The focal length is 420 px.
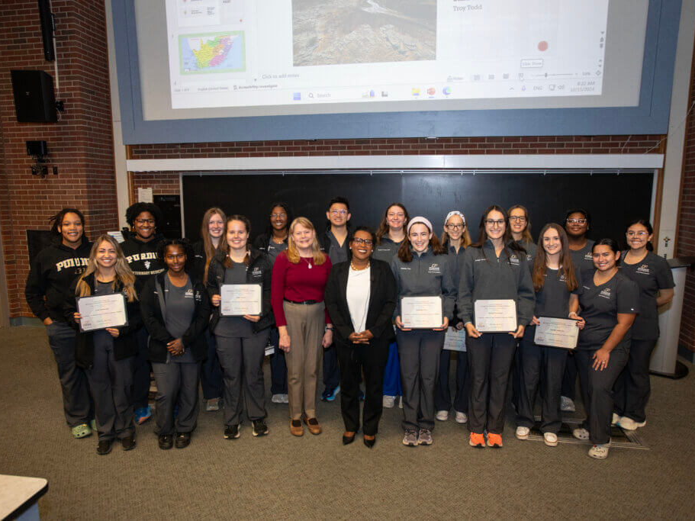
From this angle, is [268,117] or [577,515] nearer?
[577,515]

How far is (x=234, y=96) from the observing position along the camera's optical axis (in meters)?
5.04

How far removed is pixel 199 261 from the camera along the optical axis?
3521mm

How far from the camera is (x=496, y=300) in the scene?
118 inches

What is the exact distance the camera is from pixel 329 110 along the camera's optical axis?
16.1 feet

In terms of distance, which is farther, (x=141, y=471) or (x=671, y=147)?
(x=671, y=147)

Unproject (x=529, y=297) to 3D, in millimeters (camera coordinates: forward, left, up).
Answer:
(3082, -1326, -266)

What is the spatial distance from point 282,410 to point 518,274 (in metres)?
2.30

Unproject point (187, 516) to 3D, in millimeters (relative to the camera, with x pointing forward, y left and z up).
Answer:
(2505, 942, -1504)

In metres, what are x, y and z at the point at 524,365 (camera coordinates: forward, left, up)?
(3.27, -1.36, -0.81)

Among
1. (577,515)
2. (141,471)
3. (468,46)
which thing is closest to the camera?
(577,515)

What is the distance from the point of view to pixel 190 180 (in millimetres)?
5733

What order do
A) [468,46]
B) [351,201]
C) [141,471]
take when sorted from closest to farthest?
1. [141,471]
2. [468,46]
3. [351,201]

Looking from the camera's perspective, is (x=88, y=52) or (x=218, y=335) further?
(x=88, y=52)

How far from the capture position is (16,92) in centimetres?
561

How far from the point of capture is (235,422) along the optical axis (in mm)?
3328

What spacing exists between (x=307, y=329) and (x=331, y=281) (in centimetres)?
43

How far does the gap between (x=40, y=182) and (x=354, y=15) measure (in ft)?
16.1

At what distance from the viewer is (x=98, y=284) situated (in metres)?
3.07

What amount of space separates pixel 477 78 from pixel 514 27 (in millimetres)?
574

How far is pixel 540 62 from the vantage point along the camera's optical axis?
14.4 feet

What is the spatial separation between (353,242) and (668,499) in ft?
8.41

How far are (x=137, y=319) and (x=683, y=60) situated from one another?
6.28 metres
